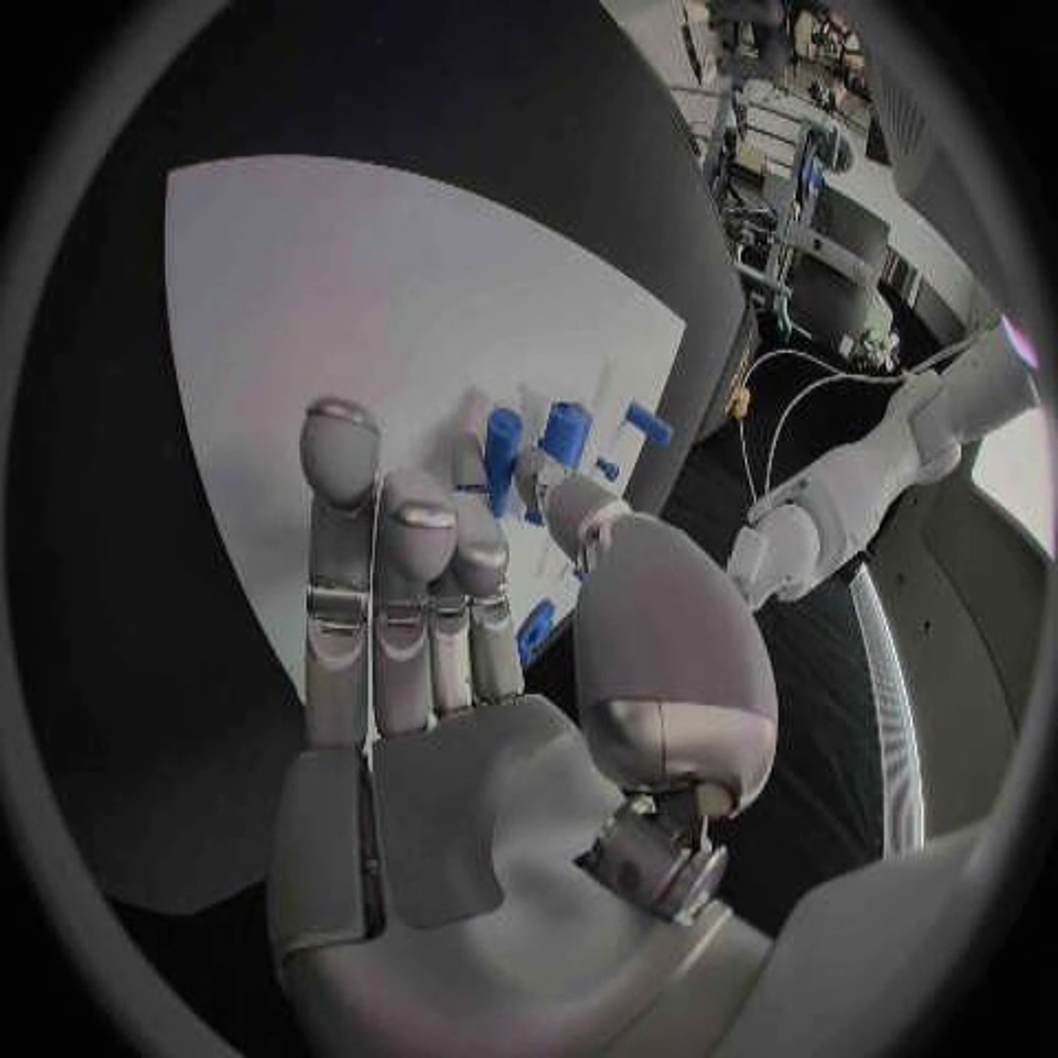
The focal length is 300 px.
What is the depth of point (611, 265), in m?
0.155
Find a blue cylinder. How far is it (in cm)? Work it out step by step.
Location: (567, 428)
Opposite edges: (545, 427), (585, 439)
Size in the image = sqrt((585 - 545)**2 + (439 - 427)**2) = 42 px
True size ~ 2.3 cm
Distance = focal length * true size / size in the image = 300 * 2.3 / 42 = 16.4 cm
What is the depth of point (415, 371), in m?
0.110
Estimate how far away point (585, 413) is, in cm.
16.6
